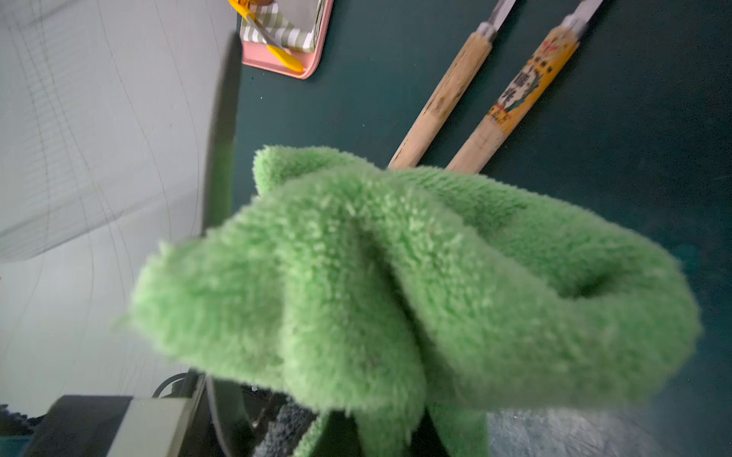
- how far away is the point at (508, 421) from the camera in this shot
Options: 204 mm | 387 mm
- 204 mm
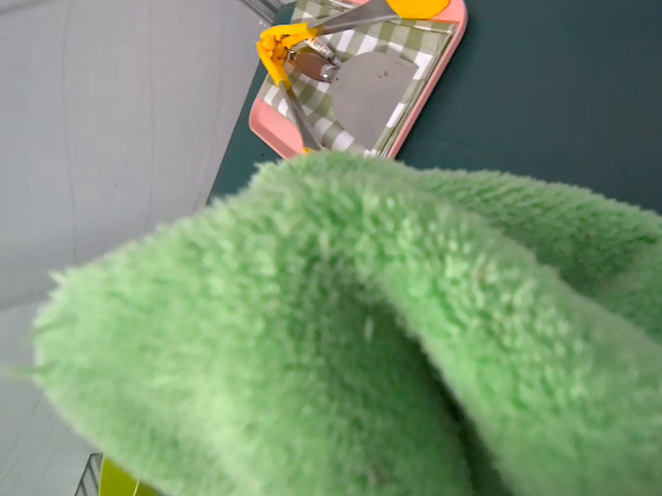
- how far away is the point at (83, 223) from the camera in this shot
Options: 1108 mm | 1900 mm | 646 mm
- 646 mm
